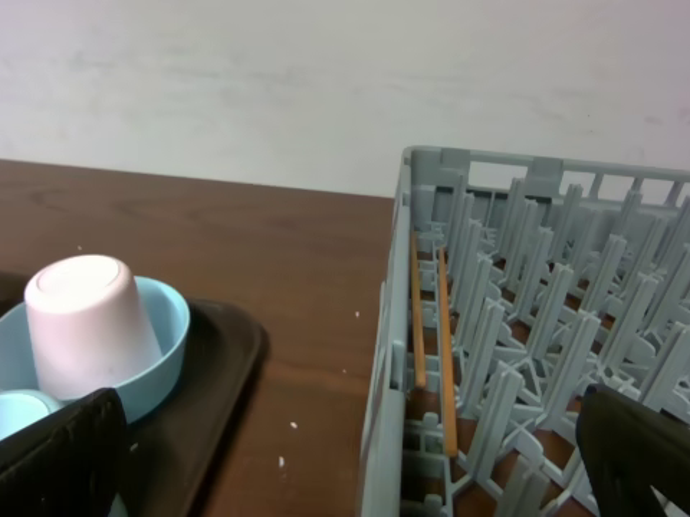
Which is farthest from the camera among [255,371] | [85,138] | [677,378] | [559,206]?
[85,138]

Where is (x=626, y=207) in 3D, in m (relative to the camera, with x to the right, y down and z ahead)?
(0.276, -0.050, 0.458)

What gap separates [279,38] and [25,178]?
385 mm

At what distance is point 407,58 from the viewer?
0.532 meters

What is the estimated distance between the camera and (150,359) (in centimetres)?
28.5

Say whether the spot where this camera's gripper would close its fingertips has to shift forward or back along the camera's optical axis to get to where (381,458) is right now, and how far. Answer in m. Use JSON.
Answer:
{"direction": "forward", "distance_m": 0.069}

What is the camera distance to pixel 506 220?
48.9cm

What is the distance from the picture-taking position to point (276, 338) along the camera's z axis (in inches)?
14.47

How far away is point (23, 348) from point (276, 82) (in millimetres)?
405

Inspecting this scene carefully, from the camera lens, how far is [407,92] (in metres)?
0.550

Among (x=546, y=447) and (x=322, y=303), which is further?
(x=322, y=303)

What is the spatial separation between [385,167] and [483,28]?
191 mm

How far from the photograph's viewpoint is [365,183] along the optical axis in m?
0.612

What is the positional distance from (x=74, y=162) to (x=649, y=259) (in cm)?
72.4

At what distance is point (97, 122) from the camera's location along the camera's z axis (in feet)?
2.043

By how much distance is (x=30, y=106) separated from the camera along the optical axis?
624 mm

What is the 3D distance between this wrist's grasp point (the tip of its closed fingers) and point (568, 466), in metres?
0.219

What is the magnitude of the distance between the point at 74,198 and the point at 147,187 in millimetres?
86

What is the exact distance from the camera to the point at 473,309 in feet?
1.099

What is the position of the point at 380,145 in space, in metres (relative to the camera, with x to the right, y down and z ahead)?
(0.044, -0.141, 0.585)

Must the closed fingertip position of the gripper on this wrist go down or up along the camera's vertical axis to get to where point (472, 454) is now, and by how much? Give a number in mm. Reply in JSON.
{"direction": "down", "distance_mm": 73}

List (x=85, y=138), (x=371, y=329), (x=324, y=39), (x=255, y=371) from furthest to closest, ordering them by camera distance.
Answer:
(x=85, y=138) > (x=324, y=39) > (x=371, y=329) > (x=255, y=371)

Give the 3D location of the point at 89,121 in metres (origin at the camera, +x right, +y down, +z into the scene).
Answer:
(-0.346, -0.186, 0.623)

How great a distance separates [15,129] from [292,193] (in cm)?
40.8

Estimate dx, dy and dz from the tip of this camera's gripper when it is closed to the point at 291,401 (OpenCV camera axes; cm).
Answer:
(-3.5, 6.2, 21.8)

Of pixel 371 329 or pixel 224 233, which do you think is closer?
pixel 371 329

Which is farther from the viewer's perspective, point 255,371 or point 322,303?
point 322,303
